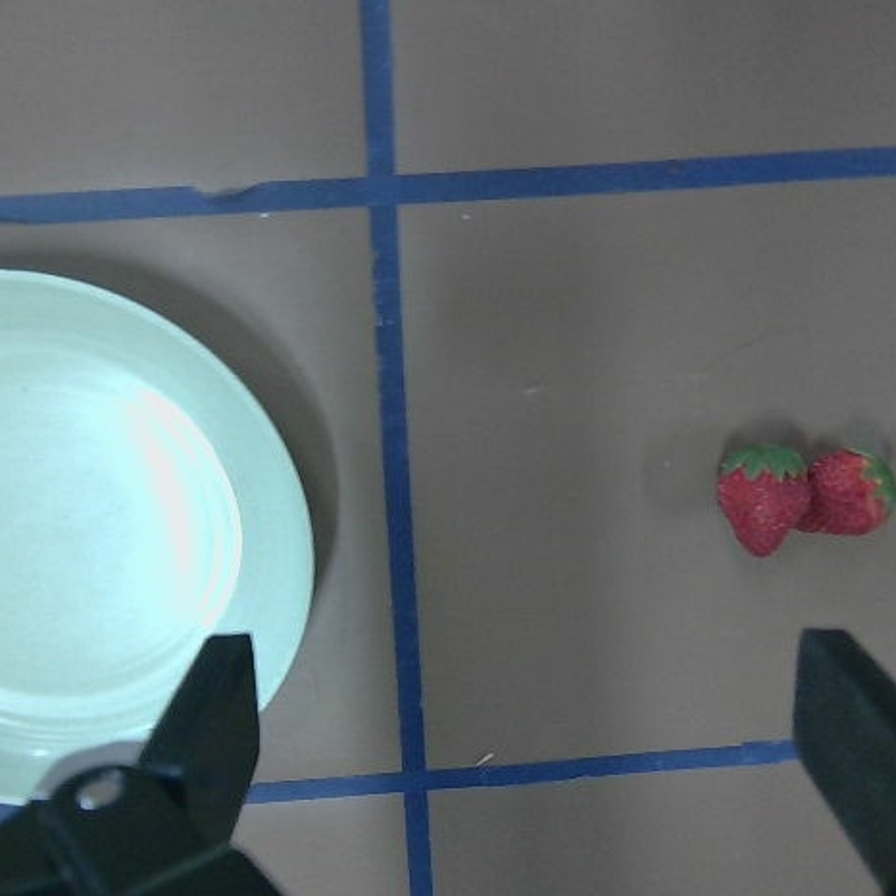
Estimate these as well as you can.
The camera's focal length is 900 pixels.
[request] With the gripper opened to 1 cm, will the strawberry at x=762, y=477 fit between the fingers? Return JSON.
[reply] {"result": false}
[request] The plate at x=66, y=497 is how far from the strawberry at x=762, y=477 (centimetres)? Return JSON.
[reply] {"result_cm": 24.8}
